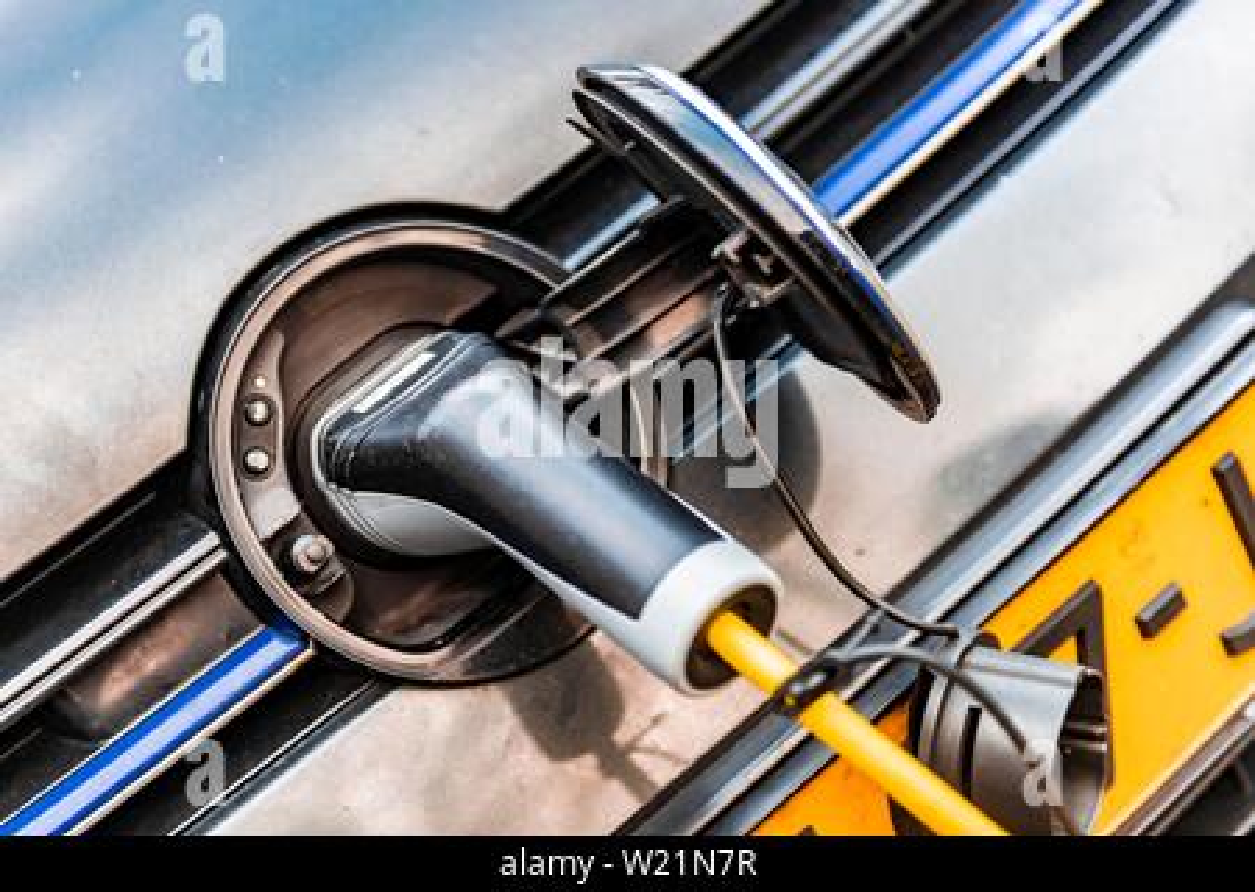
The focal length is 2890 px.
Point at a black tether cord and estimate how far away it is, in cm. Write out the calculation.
Pixel: (857, 653)
Opposite edges: (712, 313), (1069, 832)
Span in pixels = sqrt((1069 - 712)**2 + (832 - 313)**2) = 630 px
True span ~ 17.8 cm
Depth = focal length * true span / span in pixels = 2890 * 17.8 / 630 = 81.7 cm
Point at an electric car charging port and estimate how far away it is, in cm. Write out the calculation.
Pixel: (299, 380)
Opposite edges: (338, 235), (400, 675)
Span in pixels = sqrt((400 - 338)**2 + (675 - 235)**2) = 444 px
True span ~ 14.5 cm
Depth = focal length * true span / span in pixels = 2890 * 14.5 / 444 = 94.4 cm
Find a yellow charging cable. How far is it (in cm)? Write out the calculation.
Pixel: (852, 734)
Opposite edges: (712, 623), (1005, 834)
Span in pixels = sqrt((1005 - 712)**2 + (834 - 623)**2) = 361 px
True span ~ 10.2 cm
Depth = focal length * true span / span in pixels = 2890 * 10.2 / 361 = 81.7 cm
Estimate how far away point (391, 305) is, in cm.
95.4
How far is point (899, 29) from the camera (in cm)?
101.2
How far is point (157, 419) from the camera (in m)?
0.912
